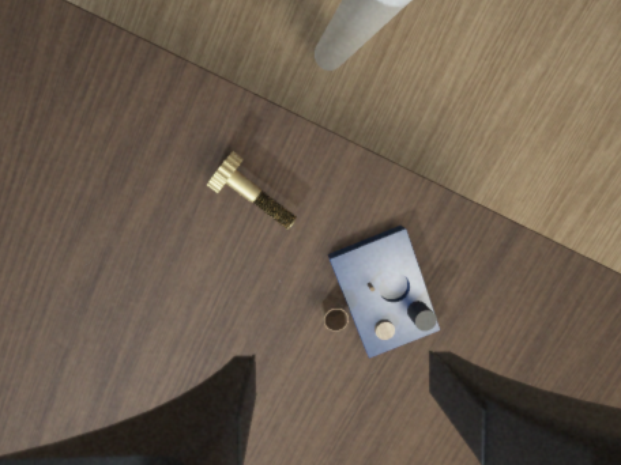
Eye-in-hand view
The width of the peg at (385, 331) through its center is 2.4 centimeters.
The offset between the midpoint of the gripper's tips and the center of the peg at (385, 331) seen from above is 21.4 centimeters.
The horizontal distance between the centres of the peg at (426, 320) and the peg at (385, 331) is 4.8 centimeters.
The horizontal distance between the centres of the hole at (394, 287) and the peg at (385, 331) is 5.5 centimeters.
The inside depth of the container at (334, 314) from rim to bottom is 3.5 centimeters.
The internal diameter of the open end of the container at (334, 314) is 2.8 centimeters.
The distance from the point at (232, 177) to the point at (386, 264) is 21.2 centimeters.
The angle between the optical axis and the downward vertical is 15 degrees.
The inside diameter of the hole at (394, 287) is 4.0 centimeters.
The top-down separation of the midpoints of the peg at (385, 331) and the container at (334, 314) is 6.8 centimeters.
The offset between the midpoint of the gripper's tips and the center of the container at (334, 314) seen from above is 16.4 centimeters.
